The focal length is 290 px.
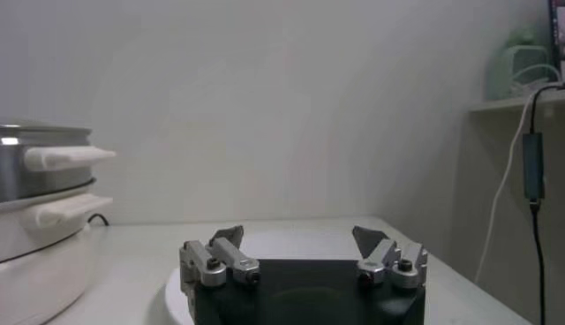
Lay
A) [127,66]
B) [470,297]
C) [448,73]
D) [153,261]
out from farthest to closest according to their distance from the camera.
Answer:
[448,73], [127,66], [153,261], [470,297]

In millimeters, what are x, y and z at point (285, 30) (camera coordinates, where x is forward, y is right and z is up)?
(692, 0, 320)

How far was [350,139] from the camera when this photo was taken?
0.74 m

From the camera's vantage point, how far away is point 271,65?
2.287 feet

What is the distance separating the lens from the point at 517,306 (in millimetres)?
845

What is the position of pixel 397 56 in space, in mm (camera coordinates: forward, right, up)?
(731, 284, 273)

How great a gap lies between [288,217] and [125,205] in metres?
0.40

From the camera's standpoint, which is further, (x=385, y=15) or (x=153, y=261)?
(x=385, y=15)

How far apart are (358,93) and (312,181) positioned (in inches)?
9.91

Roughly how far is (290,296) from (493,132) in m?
0.88

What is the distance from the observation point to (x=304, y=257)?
50.7 centimetres

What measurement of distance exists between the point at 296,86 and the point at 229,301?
634 millimetres

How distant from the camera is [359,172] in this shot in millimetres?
753

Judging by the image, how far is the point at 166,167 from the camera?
695mm

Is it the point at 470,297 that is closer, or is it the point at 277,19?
the point at 470,297

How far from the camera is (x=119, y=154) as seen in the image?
0.68 metres

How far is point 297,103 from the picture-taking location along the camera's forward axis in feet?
2.34

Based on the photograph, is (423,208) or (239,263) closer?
(239,263)

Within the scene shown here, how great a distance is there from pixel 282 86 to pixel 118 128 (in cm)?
40.1

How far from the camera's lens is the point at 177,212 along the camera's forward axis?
709 mm

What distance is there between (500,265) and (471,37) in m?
0.64

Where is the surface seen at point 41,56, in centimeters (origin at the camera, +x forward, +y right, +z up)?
(64.6, -54.9, 24.2)

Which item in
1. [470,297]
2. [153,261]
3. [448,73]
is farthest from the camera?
[448,73]
